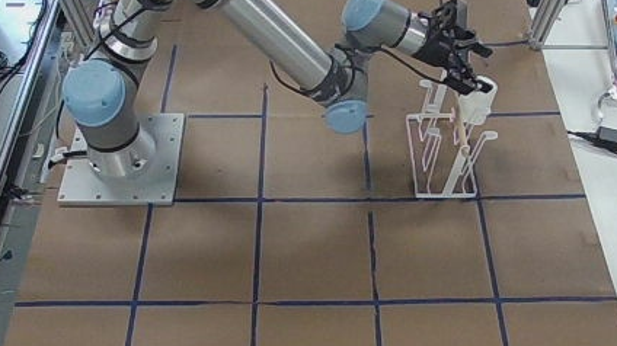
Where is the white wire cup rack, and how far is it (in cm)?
(441, 167), 120.7 cm
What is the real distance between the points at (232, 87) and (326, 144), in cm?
29.7
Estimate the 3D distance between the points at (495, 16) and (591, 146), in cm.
44.1
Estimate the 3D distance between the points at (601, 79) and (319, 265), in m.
0.96
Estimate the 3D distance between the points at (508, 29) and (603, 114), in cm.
33.1
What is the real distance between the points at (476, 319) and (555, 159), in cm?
44.9
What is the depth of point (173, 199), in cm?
118.2
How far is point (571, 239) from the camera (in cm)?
112.4
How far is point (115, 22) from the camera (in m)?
1.04
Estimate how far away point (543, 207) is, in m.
1.16
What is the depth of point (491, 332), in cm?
102.8
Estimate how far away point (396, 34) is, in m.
0.98
